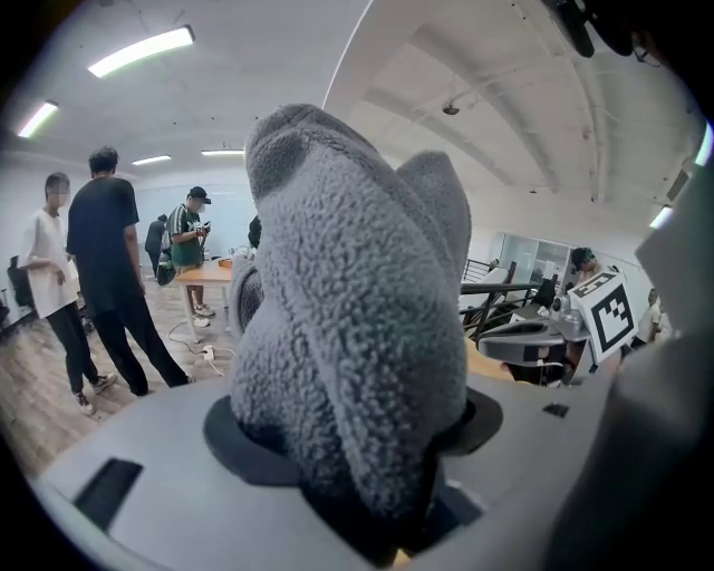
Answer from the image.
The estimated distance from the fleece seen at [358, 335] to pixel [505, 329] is 21 centimetres.
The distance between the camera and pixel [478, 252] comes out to 573 centimetres.
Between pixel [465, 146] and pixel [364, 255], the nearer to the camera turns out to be pixel [364, 255].
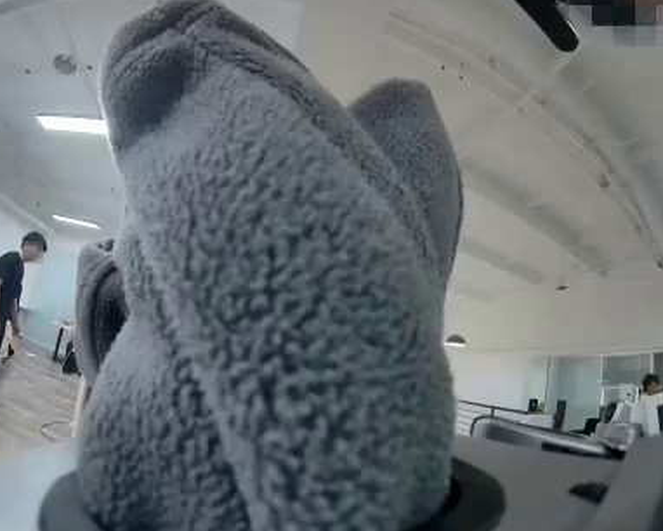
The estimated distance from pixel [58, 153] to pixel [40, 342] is 363 centimetres.
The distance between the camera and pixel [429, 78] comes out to 203 centimetres.
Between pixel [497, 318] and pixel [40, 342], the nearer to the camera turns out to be pixel [40, 342].
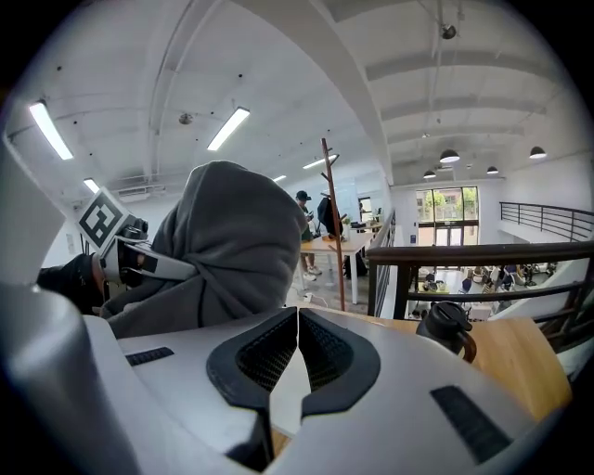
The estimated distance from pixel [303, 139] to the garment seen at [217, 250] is 474 centimetres.
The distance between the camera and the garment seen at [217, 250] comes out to 16 centimetres.
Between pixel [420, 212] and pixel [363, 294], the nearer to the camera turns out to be pixel [363, 294].
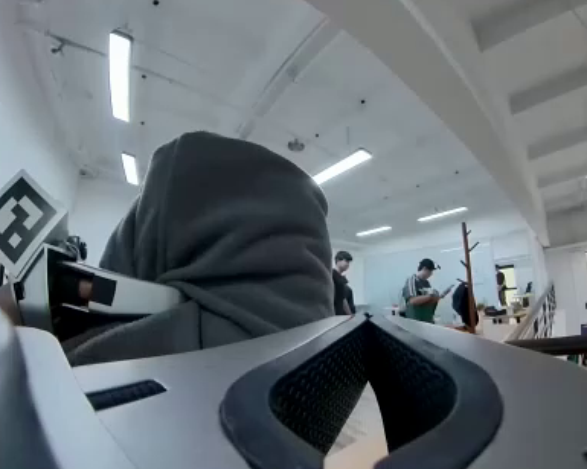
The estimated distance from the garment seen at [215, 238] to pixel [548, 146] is 507 centimetres.
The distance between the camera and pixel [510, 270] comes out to 426 centimetres.
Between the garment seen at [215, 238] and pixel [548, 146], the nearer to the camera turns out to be the garment seen at [215, 238].
